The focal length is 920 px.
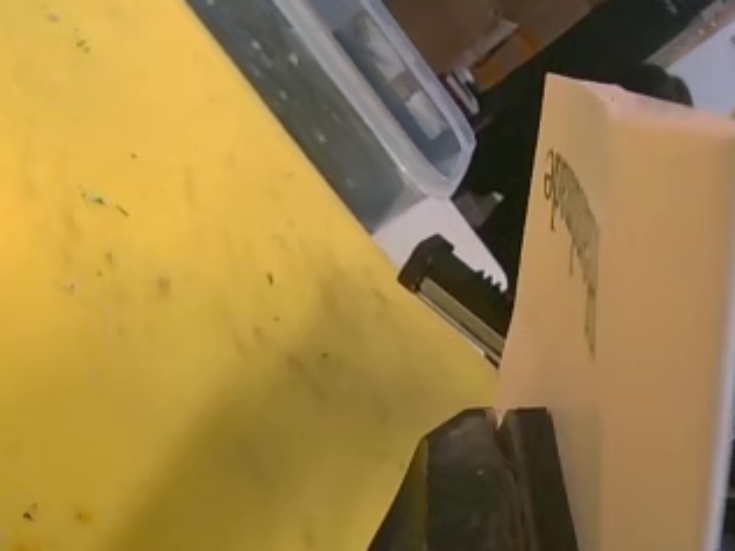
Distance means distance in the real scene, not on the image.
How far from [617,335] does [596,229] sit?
0.01m

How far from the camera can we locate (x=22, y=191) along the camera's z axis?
0.20m

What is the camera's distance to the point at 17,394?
6.51 inches

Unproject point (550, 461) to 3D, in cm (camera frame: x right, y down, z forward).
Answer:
(1.5, 1.5, 7.3)

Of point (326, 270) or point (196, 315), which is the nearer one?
point (196, 315)

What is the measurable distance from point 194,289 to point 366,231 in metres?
0.14

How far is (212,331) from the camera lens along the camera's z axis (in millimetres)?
226

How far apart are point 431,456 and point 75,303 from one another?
13.3cm

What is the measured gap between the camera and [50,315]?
0.606 feet

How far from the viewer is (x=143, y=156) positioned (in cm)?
25.0

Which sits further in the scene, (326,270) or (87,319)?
(326,270)

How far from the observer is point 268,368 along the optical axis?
236mm

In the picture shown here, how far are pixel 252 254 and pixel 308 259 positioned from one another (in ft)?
0.11

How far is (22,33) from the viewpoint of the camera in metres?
0.24

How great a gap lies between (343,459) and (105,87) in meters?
0.12

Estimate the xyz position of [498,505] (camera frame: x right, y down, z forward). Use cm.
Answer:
(1.0, 1.8, 6.9)

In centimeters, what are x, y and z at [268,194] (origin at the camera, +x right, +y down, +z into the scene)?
(-3.1, -2.5, 30.0)

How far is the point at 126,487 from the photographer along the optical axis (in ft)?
0.56

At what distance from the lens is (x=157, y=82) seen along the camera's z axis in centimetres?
28.3

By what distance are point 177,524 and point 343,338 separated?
11.1 cm
